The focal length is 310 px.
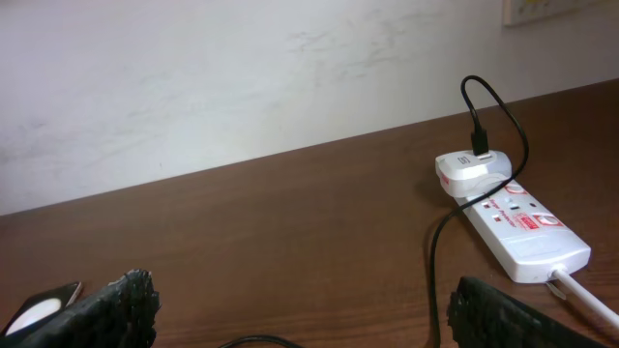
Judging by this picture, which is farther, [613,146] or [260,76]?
[260,76]

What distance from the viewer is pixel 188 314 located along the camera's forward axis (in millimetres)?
328

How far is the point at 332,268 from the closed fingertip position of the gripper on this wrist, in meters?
0.25

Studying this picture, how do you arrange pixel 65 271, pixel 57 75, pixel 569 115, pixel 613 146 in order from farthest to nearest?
pixel 57 75, pixel 569 115, pixel 65 271, pixel 613 146

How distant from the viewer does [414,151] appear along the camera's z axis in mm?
522

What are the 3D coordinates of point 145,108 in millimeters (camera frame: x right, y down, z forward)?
(-308, -123, 598)

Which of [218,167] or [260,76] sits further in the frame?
[218,167]

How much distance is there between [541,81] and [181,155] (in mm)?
712

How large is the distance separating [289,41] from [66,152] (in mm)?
509

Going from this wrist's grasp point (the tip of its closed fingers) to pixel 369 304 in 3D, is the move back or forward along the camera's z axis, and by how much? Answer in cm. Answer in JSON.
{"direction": "forward", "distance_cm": 19.3}

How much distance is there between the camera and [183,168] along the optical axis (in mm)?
659

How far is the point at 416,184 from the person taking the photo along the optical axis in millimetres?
438

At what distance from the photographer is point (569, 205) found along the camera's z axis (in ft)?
1.10

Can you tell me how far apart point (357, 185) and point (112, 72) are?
48.3 cm

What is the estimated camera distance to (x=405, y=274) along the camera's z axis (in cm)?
30.7

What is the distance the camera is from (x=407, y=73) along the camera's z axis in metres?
0.57

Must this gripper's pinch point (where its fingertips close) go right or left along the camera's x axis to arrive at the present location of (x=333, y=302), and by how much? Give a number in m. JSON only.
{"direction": "right", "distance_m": 0.025}

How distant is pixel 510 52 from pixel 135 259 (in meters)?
0.70

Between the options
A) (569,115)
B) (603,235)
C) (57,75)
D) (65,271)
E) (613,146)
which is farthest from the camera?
(57,75)

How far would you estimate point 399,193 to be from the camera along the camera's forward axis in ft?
1.40

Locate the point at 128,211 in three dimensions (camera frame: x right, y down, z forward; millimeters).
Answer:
(-329, 70, 576)

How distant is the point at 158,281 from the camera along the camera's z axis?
38.5 cm

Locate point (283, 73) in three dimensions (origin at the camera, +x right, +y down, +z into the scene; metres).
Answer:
(-0.042, -0.180, 0.571)

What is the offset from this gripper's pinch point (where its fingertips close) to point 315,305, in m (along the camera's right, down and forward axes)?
(0.009, 0.092, 0.205)

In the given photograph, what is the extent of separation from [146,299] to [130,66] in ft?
1.94

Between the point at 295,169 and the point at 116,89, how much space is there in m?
0.37

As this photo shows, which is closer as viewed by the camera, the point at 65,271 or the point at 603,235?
the point at 603,235
